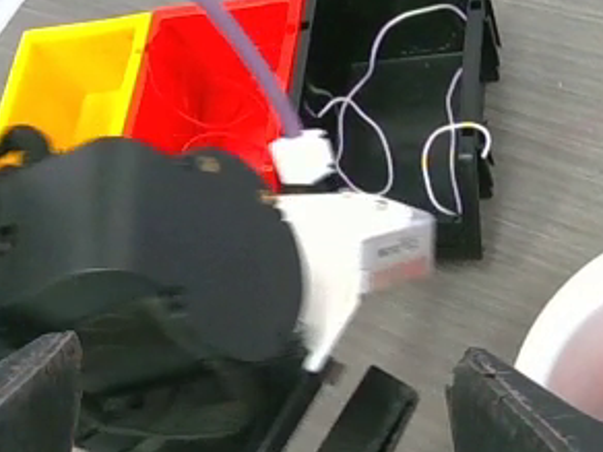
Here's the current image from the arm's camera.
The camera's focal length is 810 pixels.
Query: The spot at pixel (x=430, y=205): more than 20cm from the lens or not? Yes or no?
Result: yes
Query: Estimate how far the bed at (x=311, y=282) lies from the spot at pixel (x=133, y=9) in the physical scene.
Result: not found
